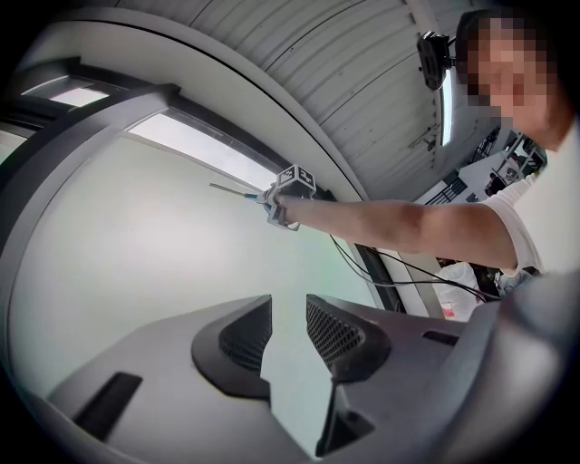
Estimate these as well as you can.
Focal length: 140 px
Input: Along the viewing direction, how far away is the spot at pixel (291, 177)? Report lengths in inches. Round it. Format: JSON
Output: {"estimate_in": 13}
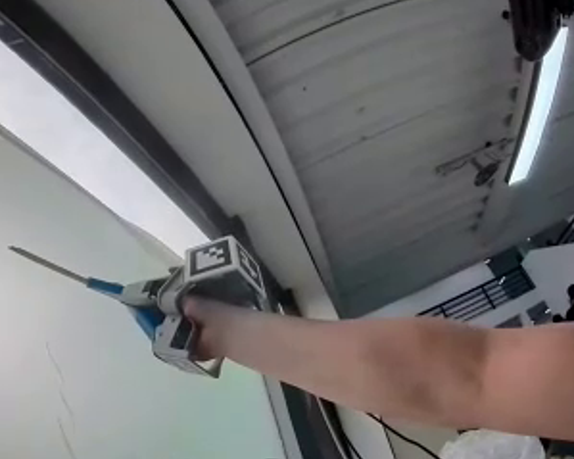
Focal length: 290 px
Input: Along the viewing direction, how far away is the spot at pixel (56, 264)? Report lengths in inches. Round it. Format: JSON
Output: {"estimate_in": 14}
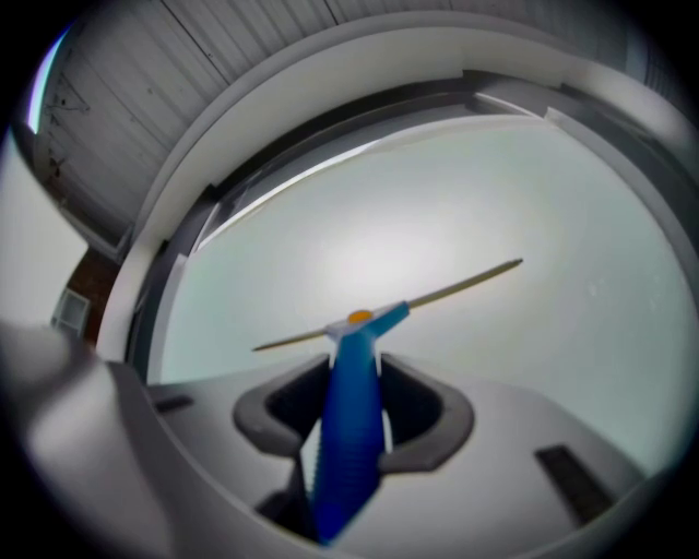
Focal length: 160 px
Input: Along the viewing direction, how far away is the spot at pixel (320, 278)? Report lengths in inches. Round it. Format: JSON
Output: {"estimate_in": 9}
